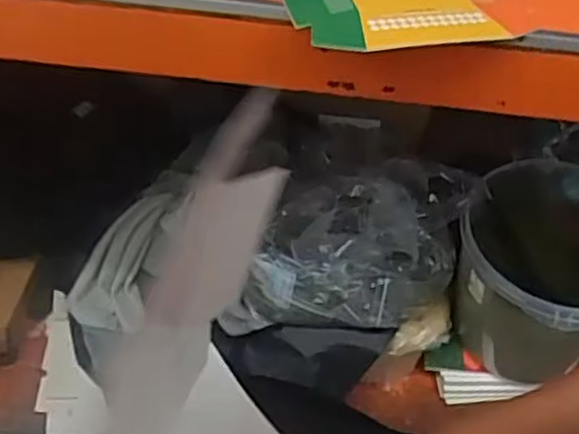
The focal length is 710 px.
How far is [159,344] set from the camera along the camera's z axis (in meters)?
1.05

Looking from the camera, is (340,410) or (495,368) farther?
(495,368)

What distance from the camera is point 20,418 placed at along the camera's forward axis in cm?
99.4

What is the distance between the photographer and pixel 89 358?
3.345 feet

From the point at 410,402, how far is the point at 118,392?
16.00 inches

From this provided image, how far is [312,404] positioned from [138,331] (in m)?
0.44

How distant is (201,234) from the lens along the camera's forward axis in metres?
1.06

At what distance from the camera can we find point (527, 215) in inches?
43.42

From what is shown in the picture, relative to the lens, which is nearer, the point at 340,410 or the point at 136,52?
the point at 136,52

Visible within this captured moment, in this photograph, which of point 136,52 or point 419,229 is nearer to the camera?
point 136,52

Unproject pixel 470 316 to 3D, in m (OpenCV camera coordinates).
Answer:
(0.262, 0.143, 1.011)

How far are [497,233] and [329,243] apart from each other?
37.6 centimetres

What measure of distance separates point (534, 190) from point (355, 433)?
1.914ft

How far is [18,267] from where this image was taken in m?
1.08

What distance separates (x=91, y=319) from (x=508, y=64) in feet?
2.44

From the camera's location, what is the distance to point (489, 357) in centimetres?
99.3

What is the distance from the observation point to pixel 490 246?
1.11 metres

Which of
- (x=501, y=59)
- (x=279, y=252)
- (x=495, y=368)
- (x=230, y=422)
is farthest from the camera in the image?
(x=495, y=368)

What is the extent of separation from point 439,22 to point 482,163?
64.3 cm

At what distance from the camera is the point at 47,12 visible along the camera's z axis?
20.22 inches

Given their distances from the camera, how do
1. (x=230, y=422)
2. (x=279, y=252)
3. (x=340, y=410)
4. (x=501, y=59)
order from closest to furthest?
(x=230, y=422)
(x=501, y=59)
(x=340, y=410)
(x=279, y=252)

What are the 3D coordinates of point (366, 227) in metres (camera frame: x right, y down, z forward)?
(0.098, 0.013, 0.891)

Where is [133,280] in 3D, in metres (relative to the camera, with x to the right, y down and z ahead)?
(-0.223, 0.091, 1.049)
